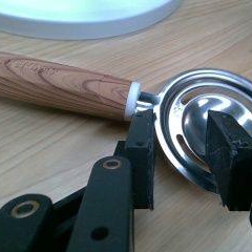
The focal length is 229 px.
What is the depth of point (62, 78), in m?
0.099
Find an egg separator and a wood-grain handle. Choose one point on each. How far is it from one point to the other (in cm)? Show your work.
Egg separator: at (196, 120), depth ≈ 10.3 cm
Wood-grain handle: at (36, 79), depth ≈ 9.8 cm
Gap in the image plane ≈ 7.2 cm
Depth gap = 10.3 - 9.8 = 0.5 cm
Total distance = sqrt(gap in the image plane^2 + depth gap^2) = sqrt(7.2^2 + 0.5^2) = 7.2 cm
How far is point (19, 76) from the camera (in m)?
0.098
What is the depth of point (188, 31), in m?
0.164
